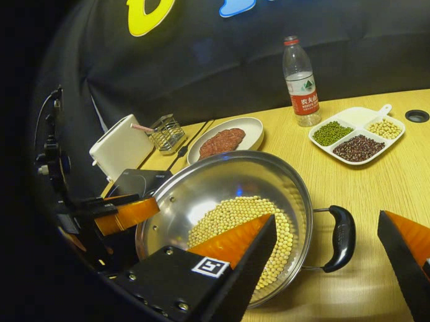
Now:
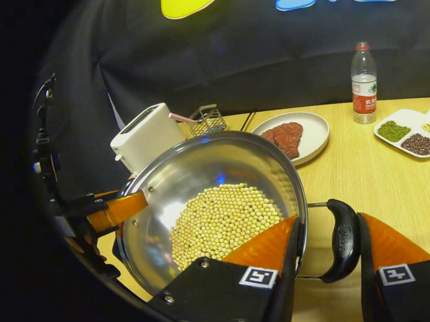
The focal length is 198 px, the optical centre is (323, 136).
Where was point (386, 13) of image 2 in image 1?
[330, 3]
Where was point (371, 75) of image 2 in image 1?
[305, 72]
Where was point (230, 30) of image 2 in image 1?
[184, 41]
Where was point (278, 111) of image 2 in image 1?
[230, 118]
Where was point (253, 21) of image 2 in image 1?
[202, 30]
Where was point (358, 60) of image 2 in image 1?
[288, 56]
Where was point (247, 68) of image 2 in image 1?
[201, 76]
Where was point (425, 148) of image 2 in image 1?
[363, 153]
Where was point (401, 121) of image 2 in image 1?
[345, 121]
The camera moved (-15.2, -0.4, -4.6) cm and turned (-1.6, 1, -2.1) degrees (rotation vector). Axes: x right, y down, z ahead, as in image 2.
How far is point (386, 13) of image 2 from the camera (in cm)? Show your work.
In image 1: (330, 3)
Lens distortion: too large to triangulate
Depth ≈ 42.9 cm
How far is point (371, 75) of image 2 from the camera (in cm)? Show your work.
In image 1: (305, 72)
Lens distortion: too large to triangulate
Depth ≈ 43.0 cm
